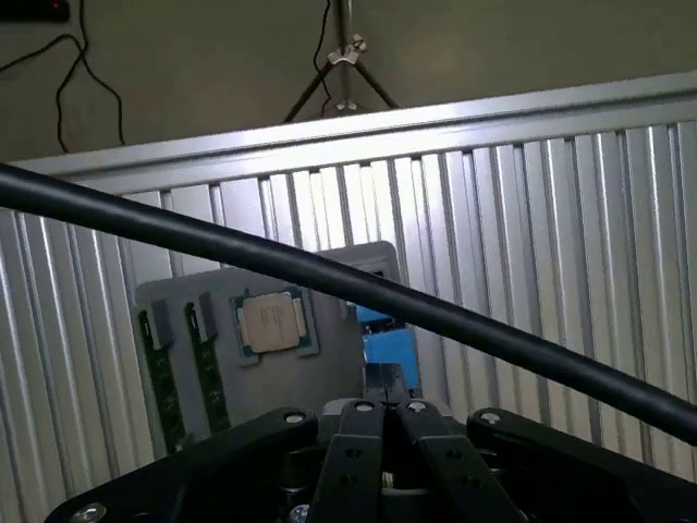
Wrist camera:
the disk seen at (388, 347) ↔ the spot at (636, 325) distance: 0.27 m
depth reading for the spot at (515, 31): 1.18 m
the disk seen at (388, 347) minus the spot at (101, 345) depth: -0.17 m
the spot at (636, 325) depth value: 0.34 m
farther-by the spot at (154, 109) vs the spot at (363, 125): 0.86 m
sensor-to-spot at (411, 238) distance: 0.34 m
